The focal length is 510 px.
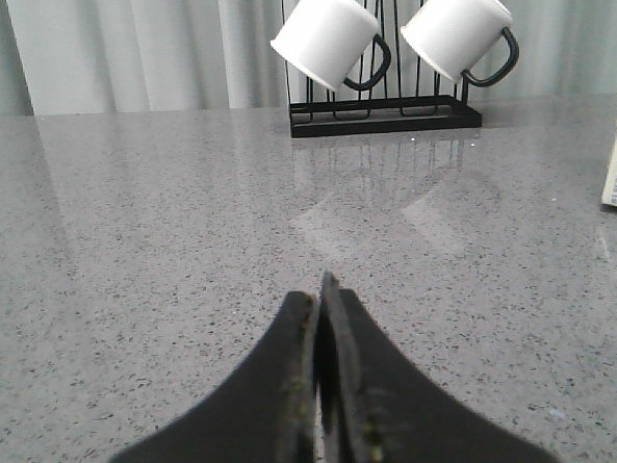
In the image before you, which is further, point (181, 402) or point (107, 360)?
point (107, 360)

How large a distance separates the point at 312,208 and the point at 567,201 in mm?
196

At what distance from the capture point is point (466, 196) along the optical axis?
40.9cm

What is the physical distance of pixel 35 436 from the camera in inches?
8.24

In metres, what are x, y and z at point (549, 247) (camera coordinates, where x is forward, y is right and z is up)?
(0.327, 0.155, -0.010)

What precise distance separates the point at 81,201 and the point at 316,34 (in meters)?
0.278

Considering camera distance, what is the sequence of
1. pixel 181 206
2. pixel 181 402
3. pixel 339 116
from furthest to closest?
pixel 339 116 → pixel 181 206 → pixel 181 402

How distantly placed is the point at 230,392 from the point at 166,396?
164 millimetres

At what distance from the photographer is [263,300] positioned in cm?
28.7

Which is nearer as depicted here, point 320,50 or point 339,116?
point 320,50

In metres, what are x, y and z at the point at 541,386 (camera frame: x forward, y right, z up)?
(0.217, 0.098, -0.065)

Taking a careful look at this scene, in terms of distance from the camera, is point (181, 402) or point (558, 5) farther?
point (558, 5)

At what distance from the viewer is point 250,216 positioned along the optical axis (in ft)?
1.291

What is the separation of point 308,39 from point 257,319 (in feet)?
1.143

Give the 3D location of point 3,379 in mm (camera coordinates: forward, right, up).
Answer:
(241, -139, -67)

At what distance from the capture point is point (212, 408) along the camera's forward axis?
70 millimetres

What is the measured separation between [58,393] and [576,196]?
37.4cm

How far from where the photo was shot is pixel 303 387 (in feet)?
0.256

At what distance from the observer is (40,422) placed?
21.6 cm

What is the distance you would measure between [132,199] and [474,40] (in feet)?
1.244

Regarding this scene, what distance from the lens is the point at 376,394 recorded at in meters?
0.073

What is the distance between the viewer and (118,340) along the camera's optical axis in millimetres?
263

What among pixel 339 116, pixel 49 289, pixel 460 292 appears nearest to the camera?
pixel 460 292
